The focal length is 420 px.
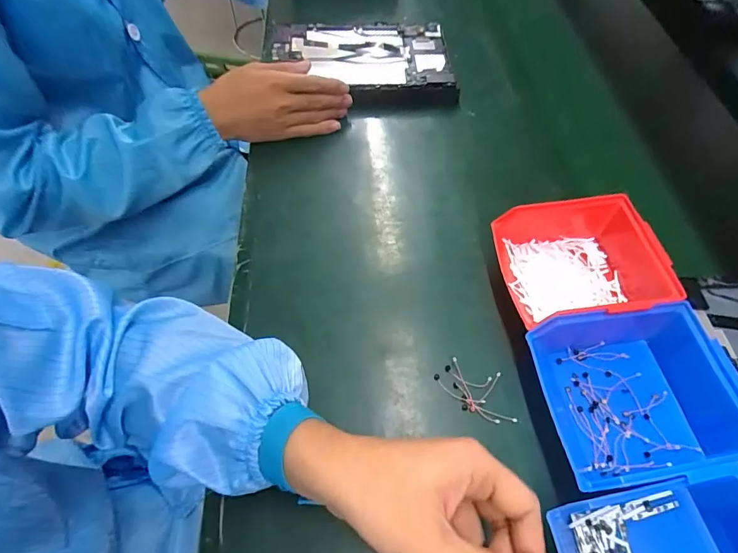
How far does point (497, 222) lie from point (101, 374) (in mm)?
342

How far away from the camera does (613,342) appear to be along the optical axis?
365mm

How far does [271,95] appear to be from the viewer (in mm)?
467

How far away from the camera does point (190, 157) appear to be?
0.469 m

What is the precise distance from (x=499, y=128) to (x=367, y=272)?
28.8 centimetres

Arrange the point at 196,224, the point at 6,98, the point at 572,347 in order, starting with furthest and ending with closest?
the point at 196,224
the point at 6,98
the point at 572,347

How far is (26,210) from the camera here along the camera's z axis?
17.65 inches

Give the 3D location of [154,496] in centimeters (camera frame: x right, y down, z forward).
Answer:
(-21.2, 22.0, 44.2)

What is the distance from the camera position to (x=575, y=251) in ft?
1.367

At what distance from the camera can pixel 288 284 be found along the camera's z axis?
41.2 cm

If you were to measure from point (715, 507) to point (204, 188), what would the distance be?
28.55 inches

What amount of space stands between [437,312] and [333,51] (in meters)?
0.407

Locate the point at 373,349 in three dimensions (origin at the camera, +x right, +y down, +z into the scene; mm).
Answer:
(5, 65, 376)

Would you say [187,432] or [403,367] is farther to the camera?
[403,367]

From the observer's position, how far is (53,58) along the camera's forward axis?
0.459 metres

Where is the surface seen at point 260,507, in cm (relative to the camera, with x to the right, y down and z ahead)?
(-8.1, 17.6, 33.1)

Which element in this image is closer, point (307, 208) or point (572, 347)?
point (572, 347)

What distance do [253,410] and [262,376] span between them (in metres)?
0.025

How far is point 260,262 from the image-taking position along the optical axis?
0.425m

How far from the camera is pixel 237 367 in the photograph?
28.4cm

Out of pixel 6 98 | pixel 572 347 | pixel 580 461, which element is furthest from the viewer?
pixel 6 98

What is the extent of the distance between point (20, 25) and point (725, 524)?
2.355ft

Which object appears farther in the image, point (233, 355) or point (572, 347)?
point (572, 347)
